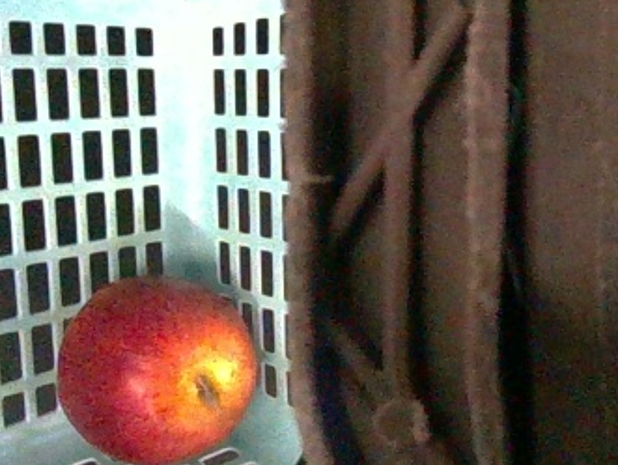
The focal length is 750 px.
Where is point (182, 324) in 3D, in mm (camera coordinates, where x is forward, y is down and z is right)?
(299, 35, -48)

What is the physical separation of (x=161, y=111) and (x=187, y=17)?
43mm

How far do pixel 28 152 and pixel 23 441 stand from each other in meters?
0.119

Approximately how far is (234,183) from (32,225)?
0.274 feet

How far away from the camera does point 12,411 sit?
325 millimetres

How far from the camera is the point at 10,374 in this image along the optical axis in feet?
1.058

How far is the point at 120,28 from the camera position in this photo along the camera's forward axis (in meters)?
0.322

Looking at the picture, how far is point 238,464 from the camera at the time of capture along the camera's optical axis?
0.319 meters

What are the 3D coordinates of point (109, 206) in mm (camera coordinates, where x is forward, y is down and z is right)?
(336, -12, -86)

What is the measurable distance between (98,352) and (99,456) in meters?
0.066

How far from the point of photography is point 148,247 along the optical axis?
348 millimetres

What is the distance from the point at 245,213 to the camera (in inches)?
13.11

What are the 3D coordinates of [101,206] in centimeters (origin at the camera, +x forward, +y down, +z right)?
(33.5, -1.2, -8.9)

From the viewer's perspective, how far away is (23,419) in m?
0.327

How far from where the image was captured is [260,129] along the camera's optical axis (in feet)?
1.041

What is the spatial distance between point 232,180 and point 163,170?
33 mm

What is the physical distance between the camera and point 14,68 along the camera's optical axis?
30.3 centimetres

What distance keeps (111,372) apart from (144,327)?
0.020 metres
